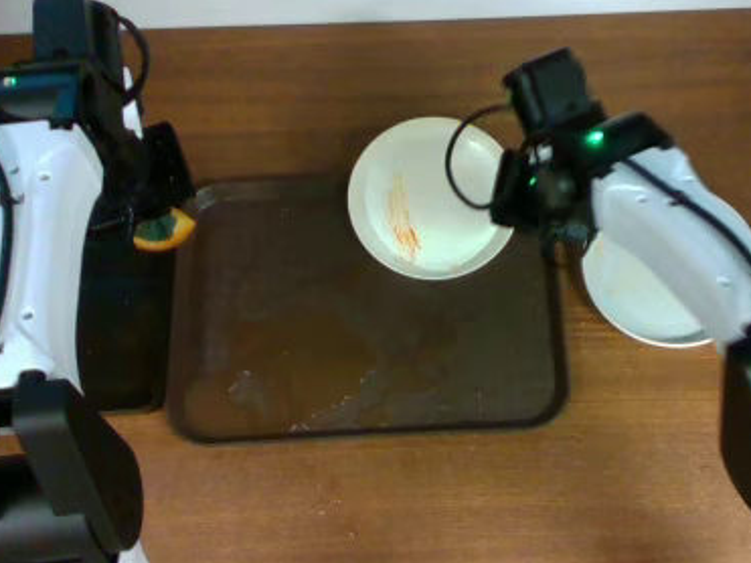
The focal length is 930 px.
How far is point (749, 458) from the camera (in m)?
0.541
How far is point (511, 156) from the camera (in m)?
0.827
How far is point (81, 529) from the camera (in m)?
0.493
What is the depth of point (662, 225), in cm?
59.0
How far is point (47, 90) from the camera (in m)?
0.566
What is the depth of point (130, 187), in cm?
70.9
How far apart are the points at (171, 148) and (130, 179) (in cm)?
6.7
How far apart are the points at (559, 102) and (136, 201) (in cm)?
34.5
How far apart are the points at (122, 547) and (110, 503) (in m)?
0.028
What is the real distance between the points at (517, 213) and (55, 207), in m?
0.411
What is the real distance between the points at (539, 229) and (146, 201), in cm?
33.7
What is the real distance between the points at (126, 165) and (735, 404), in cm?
45.6
